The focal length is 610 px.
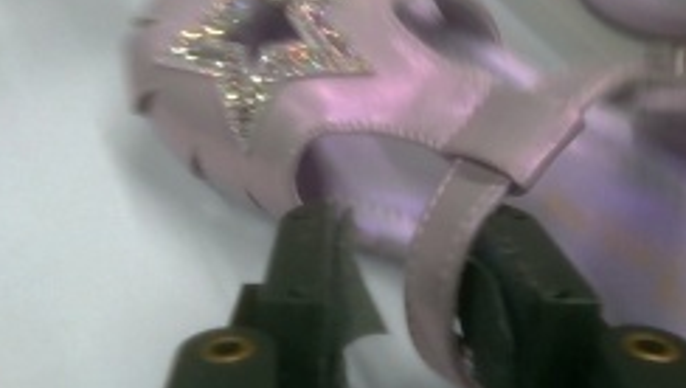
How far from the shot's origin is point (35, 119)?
178 millimetres

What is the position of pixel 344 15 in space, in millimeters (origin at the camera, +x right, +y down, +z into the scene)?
(0, -35, 121)

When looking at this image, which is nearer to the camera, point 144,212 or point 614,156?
point 614,156

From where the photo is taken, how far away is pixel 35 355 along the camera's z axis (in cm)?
13.7

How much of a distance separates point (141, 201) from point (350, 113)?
80 millimetres

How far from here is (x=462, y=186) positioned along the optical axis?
0.301 feet

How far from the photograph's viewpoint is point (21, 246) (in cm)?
15.3

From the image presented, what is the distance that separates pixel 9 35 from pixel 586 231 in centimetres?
18.4

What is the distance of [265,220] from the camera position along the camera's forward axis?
0.16m

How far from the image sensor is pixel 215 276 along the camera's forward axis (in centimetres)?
15.3

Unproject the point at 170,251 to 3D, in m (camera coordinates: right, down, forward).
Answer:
(-0.044, 0.015, 0.156)

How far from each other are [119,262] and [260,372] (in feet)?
0.33

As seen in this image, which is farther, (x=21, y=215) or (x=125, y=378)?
(x=21, y=215)

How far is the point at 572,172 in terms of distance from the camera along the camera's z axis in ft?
0.41

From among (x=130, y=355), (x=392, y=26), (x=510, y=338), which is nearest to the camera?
(x=510, y=338)

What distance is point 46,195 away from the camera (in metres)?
0.16

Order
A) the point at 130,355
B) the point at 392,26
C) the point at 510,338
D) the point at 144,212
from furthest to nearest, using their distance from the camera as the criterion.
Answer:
1. the point at 144,212
2. the point at 130,355
3. the point at 392,26
4. the point at 510,338

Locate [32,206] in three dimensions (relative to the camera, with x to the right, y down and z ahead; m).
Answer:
(-0.082, 0.003, 0.160)

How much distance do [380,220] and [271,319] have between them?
63 mm

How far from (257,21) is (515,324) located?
0.267 feet

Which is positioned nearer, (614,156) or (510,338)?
(510,338)

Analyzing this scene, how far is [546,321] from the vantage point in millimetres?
72

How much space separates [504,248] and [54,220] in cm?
12.2
